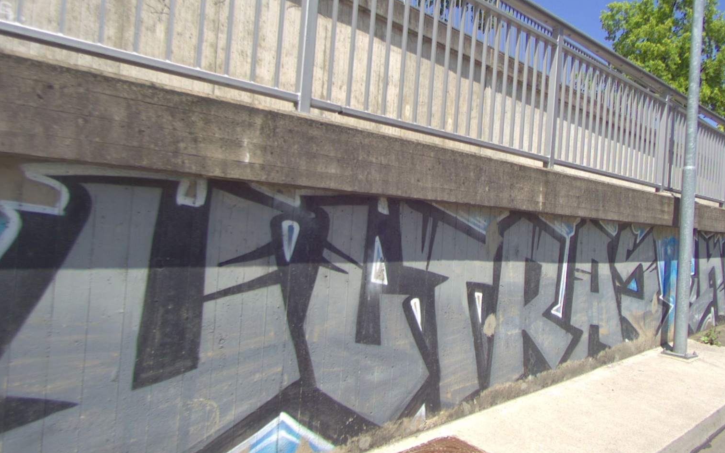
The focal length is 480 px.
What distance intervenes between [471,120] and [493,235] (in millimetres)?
830

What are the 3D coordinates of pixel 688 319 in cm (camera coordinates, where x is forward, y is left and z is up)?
(589, -421, -115)

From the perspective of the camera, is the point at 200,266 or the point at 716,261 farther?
the point at 716,261

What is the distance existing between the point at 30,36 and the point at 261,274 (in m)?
1.30

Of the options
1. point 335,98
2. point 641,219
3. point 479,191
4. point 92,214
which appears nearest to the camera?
point 92,214

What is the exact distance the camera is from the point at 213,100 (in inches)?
85.0

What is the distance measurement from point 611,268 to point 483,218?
2049 millimetres

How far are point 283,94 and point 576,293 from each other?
3.17 m

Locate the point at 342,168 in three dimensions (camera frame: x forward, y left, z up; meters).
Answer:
(2.58, 0.10, 0.30)

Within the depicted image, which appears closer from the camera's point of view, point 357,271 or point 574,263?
point 357,271

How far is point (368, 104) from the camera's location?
2.86m

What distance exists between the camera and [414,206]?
3.01m

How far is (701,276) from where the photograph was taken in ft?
20.1

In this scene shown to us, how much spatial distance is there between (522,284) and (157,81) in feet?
9.46

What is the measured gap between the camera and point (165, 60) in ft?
7.20

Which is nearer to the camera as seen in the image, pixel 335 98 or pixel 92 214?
pixel 92 214

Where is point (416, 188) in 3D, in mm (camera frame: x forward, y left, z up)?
(2889, -331, 225)

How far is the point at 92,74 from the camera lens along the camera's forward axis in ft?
6.14

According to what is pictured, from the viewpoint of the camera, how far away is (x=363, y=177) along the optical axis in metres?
2.68

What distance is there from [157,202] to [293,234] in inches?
26.6

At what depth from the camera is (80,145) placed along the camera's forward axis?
1879 millimetres

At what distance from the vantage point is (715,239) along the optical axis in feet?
21.0

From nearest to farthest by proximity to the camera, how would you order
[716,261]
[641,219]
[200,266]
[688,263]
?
[200,266], [641,219], [688,263], [716,261]
